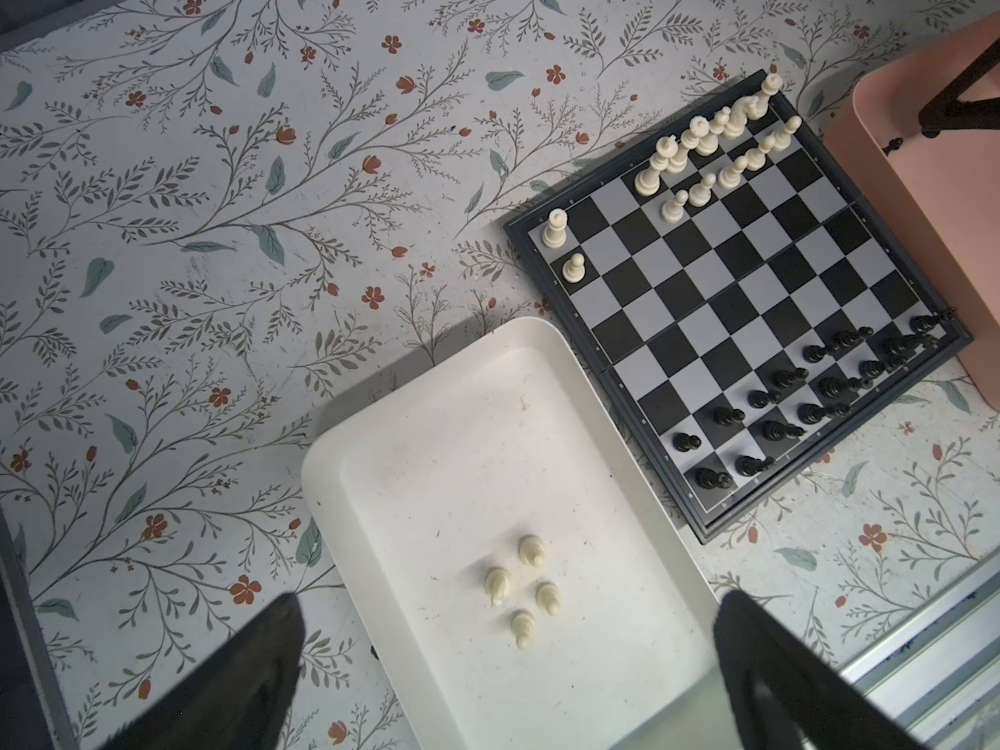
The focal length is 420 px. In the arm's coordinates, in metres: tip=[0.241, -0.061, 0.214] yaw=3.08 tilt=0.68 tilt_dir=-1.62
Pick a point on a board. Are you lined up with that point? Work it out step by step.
Board: at (702, 300)
Going straight down, the gripper lands at: (508, 521)
Offset right in the image ≈ 0.141 m
Offset up in the image ≈ 0.142 m
Image right, in the arm's axes = (cos(yaw), sin(yaw)) = (cos(3.08), sin(3.08)) = (-0.998, 0.062)
Image up, in the arm's axes = (-sin(yaw), cos(yaw)) = (-0.062, -0.998)
Move = offset right · image right + offset up · image up = 0.141 · (-0.998, 0.062) + 0.142 · (-0.062, -0.998) = (-0.150, -0.133) m
Target = tip + move = (0.241, -0.061) + (-0.150, -0.133) = (0.091, -0.194) m
Length of the move = √((-0.150)² + (-0.133)²) = 0.200 m
Lined up (within 0.02 m)? 0.200 ≥ 0.02, so no
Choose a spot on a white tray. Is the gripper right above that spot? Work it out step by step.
White tray: at (490, 454)
Going straight down, the gripper lands at: (508, 521)
Offset right in the image ≈ -0.013 m
Offset up in the image ≈ 0.042 m
Image right, in the arm's axes = (cos(yaw), sin(yaw)) = (cos(3.08), sin(3.08)) = (-0.998, 0.062)
Image up, in the arm's axes = (-sin(yaw), cos(yaw)) = (-0.062, -0.998)
Move = offset right · image right + offset up · image up = -0.013 · (-0.998, 0.062) + 0.042 · (-0.062, -0.998) = (0.010, -0.043) m
Target = tip + move = (0.241, -0.061) + (0.010, -0.043) = (0.251, -0.104) m
Length of the move = √(0.010² + (-0.043)²) = 0.044 m
Lined up (within 0.02 m)? 0.044 ≥ 0.02, so no
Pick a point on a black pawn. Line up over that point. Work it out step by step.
Black pawn: at (685, 441)
Going straight down, the gripper lands at: (508, 521)
Offset right in the image ≈ 0.119 m
Offset up in the image ≈ 0.048 m
Image right, in the arm's axes = (cos(yaw), sin(yaw)) = (cos(3.08), sin(3.08)) = (-0.998, 0.062)
Image up, in the arm's axes = (-sin(yaw), cos(yaw)) = (-0.062, -0.998)
Move = offset right · image right + offset up · image up = 0.119 · (-0.998, 0.062) + 0.048 · (-0.062, -0.998) = (-0.122, -0.041) m
Target = tip + move = (0.241, -0.061) + (-0.122, -0.041) = (0.119, -0.102) m
Length of the move = √((-0.122)² + (-0.041)²) = 0.129 m
Lined up before the move (within 0.02 m)? 0.129 ≥ 0.02, so no
